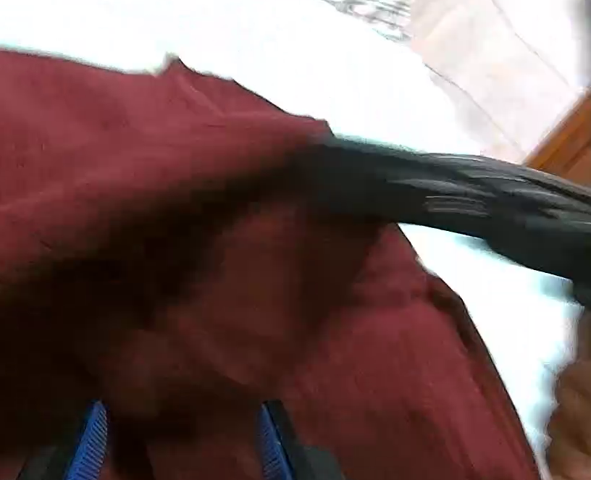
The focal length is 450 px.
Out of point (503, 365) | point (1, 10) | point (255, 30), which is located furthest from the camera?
point (255, 30)

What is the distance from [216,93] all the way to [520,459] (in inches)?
12.50

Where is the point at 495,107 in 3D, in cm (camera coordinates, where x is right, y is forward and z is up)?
(91.2, 179.7, 59.2)

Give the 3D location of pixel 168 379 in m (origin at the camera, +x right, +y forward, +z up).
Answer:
(-0.042, 0.141, -0.047)

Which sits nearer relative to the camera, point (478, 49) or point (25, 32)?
point (25, 32)

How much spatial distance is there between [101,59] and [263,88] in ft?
0.495

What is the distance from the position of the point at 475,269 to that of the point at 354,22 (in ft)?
1.638

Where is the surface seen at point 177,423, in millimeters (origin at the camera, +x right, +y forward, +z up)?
(-38, 136, -61)

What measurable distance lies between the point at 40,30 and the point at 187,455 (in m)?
0.294

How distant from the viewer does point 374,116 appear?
526 millimetres

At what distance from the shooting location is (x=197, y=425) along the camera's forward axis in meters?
0.139

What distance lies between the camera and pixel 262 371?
166mm

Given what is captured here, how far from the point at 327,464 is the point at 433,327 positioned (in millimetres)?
174

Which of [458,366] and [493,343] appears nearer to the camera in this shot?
[458,366]

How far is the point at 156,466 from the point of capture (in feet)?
0.405

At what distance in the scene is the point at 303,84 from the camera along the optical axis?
1.468ft

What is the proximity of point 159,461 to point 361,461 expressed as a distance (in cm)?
8.9

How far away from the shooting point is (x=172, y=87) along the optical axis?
27.7cm

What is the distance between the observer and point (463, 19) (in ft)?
4.725

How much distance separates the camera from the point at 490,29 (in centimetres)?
152.1

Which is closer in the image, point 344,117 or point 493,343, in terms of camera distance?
point 493,343

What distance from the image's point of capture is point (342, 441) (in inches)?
6.80

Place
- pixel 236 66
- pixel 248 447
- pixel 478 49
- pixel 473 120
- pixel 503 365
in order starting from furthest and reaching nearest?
pixel 473 120, pixel 478 49, pixel 236 66, pixel 503 365, pixel 248 447
